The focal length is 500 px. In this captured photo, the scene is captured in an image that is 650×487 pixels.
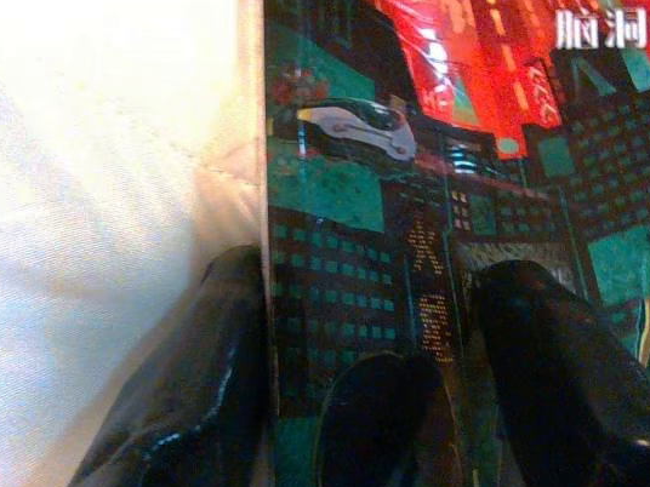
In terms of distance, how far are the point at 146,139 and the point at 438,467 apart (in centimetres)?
7.8

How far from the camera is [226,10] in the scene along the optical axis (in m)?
0.103

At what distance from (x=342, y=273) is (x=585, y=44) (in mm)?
80

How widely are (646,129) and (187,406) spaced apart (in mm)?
113

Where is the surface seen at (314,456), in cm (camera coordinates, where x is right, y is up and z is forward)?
(-0.2, -3.3, 7.8)

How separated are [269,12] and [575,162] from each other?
73 millimetres

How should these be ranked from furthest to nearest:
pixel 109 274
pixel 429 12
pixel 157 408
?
pixel 429 12
pixel 109 274
pixel 157 408

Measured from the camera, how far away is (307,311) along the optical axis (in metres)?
0.084

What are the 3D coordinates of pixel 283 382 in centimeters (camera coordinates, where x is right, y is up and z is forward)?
(-0.7, -2.2, 8.0)

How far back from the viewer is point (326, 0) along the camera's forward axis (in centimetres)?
9.8

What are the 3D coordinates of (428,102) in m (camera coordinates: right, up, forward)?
(0.022, 0.030, 0.104)

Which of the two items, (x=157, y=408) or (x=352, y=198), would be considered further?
(x=352, y=198)

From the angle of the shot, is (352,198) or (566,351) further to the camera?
(352,198)

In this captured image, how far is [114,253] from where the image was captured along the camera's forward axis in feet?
0.274

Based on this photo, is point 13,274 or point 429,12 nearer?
point 13,274

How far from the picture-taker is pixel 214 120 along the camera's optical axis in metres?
0.089

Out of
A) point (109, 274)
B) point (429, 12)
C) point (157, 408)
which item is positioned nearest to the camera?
point (157, 408)

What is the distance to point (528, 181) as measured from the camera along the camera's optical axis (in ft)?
0.349

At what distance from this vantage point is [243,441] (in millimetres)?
68

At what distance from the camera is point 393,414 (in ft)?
0.276

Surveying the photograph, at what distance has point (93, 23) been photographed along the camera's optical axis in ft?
0.294

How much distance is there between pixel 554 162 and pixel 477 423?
0.059 m

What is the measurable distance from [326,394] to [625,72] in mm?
99
